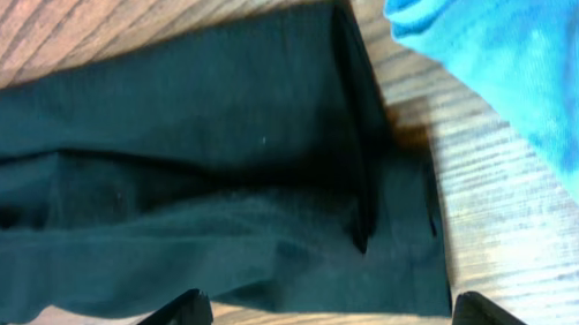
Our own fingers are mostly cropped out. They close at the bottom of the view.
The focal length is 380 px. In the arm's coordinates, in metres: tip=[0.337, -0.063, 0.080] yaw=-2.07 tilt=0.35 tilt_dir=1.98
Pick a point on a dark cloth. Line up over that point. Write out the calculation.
Dark cloth: pixel (189, 165)
Where the gripper would land: (375, 130)
Gap right in the image ≈ -0.093 m
Gap up in the image ≈ -0.034 m
Image right, in the arm's axes = (cos(yaw), sin(yaw)) = (cos(-2.07), sin(-2.07)) = (-0.479, -0.878)
Image up, in the arm's axes = (-sin(yaw), cos(yaw)) = (0.878, -0.479)
Move = gap right × image right + gap up × image up = -0.093 × (-0.479, -0.878) + (-0.034) × (0.878, -0.479) = (0.015, 0.098) m
Target = tip + move = (0.337, -0.063) + (0.015, 0.098) = (0.352, 0.035) m
Distance to move = √(0.015² + 0.098²) = 0.099 m
Lined up already (within 0.02 m)? 0.099 ≥ 0.02, so no
